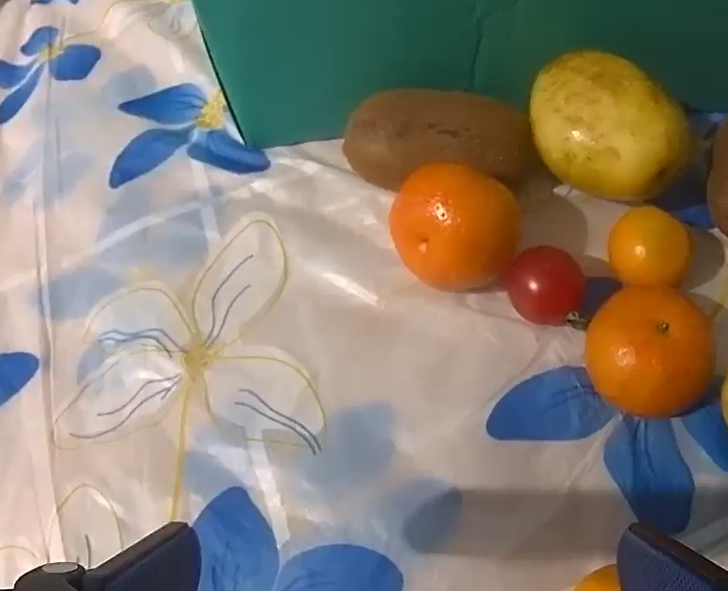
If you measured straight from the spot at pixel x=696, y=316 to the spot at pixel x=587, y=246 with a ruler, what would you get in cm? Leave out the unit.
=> 6.1
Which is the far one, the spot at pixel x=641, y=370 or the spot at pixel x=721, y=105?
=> spot at pixel x=721, y=105
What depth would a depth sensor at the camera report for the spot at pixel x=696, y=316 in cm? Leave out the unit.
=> 19.1
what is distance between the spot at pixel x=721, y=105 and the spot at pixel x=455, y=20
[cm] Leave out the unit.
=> 13.7
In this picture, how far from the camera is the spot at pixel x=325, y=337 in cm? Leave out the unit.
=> 23.8
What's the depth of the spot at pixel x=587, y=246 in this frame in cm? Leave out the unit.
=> 24.2
